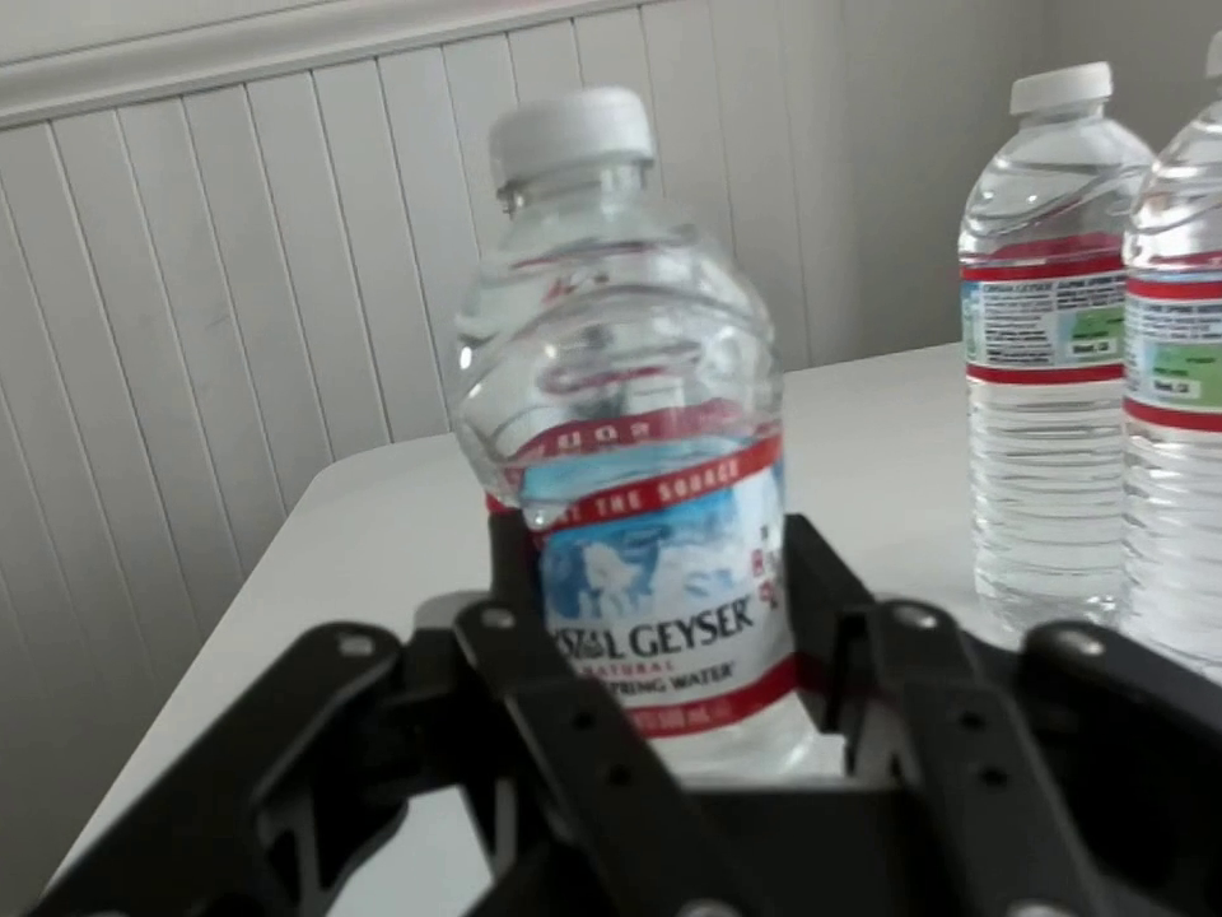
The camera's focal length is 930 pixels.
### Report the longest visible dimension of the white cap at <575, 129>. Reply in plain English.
The estimate for the length of the white cap at <575, 129> is 1.1 inches.

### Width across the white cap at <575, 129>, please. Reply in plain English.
The real width of the white cap at <575, 129> is roughly 0.5 inches.

